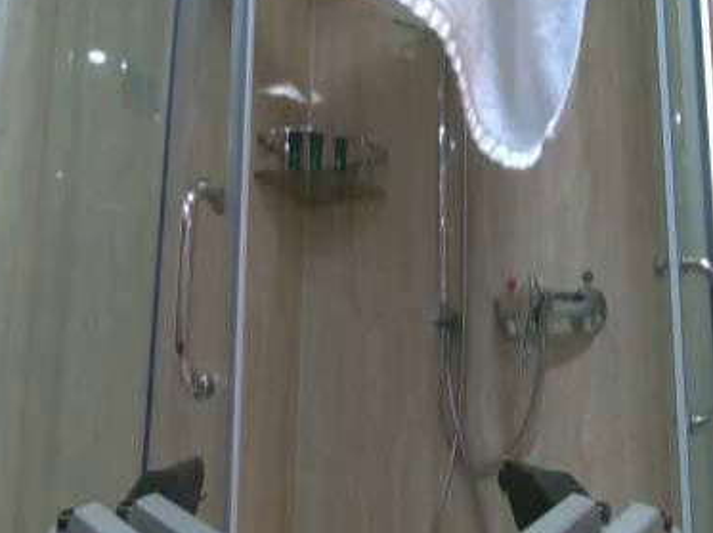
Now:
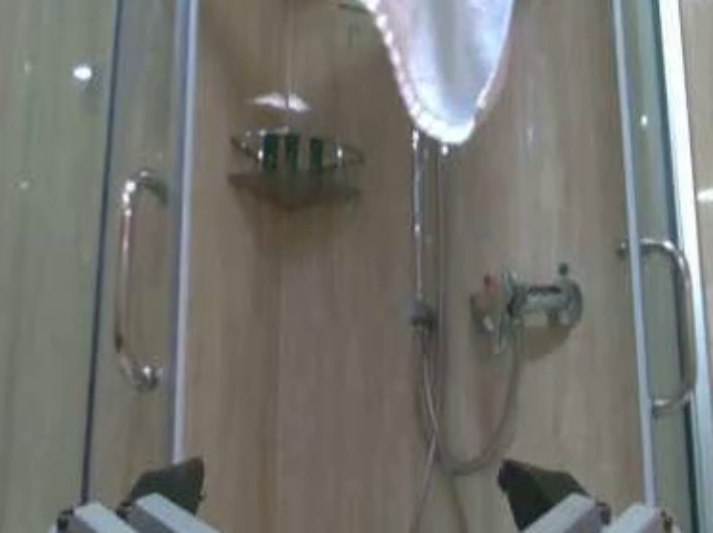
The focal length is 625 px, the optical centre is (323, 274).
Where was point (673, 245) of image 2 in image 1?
[711, 264]
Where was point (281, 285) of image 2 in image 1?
[303, 281]
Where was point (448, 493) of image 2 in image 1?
[469, 494]
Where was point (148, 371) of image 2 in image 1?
[205, 379]
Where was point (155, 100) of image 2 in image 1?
[209, 108]
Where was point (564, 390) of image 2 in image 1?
[587, 396]
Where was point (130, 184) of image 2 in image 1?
[191, 194]
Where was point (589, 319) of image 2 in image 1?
[613, 327]
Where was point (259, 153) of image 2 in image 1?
[284, 151]
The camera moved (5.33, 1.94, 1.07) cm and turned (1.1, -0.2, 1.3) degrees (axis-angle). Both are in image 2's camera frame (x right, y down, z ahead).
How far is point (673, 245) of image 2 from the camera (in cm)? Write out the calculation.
In image 1: (711, 264)
Lens distortion: small, but non-square pixels can throw off triangulation
Depth by eye ≈ 72.1 cm
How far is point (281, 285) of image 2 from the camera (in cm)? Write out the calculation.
In image 1: (303, 281)
Lens distortion: small
Corrected for the turn = (303, 281) rotated by (-1.1, 0.2, -1.3) degrees = (305, 293)
Parallax in x = 305 - 281 = 24 px
Pixels from centre = 305 - 323 = -18 px
Depth = (focal length * move right - pixels from centre * move ahead) / parallax = (625 * 5.33 - (-18) * 1.07) / 24 = (3331.25 - (-19.26)) / 24 = 3350.51 / 24 = 139.6 cm
